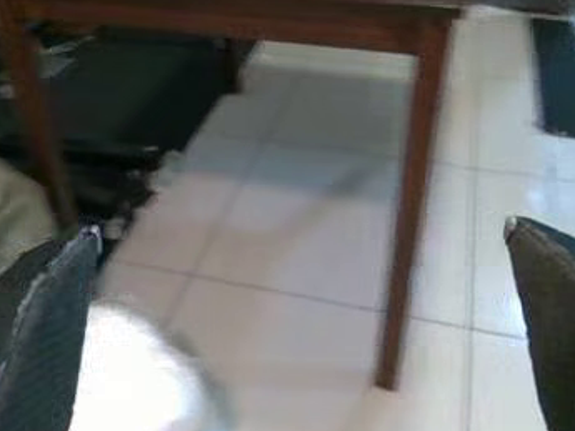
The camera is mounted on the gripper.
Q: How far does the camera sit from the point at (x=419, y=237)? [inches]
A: 38.0
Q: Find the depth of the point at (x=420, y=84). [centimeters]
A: 82.5
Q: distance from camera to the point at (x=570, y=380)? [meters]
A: 0.092
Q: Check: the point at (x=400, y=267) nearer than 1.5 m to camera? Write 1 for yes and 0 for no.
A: 1
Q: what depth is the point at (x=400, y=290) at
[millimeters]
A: 1024
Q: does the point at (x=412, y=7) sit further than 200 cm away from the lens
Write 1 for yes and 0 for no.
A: 0
